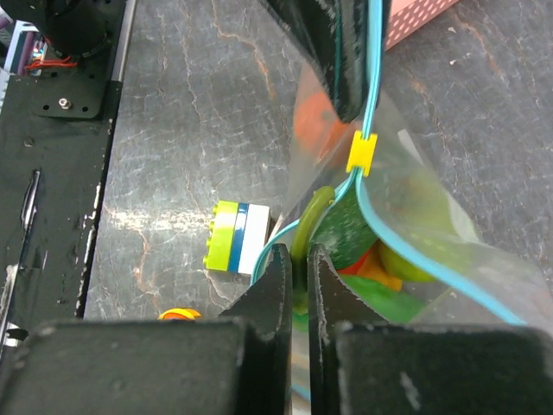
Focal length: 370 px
closest to lens, pixel [9, 85] or the yellow slider near [360, 153]:
yellow slider near [360, 153]
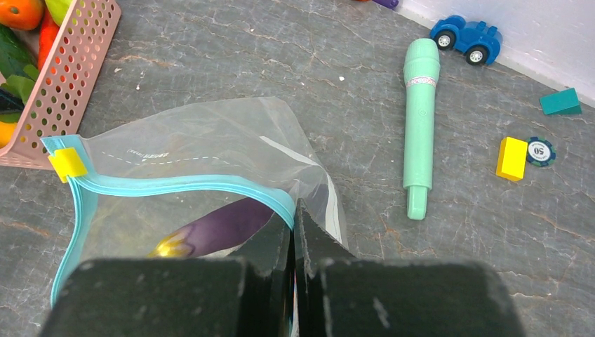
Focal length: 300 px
closest to lens, the yellow slider near [68, 163] or the teal block near [561, 101]:
yellow slider
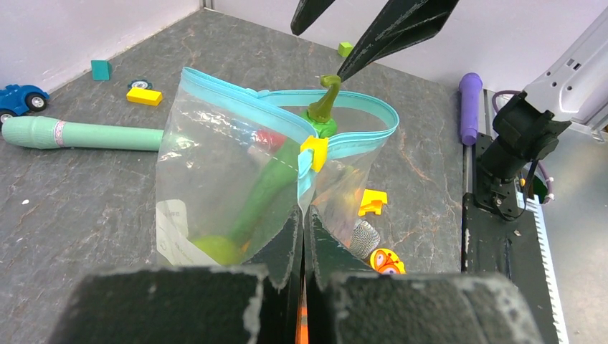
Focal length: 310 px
closest to lens, pixel [432, 301] or pixel [476, 269]:
pixel [432, 301]
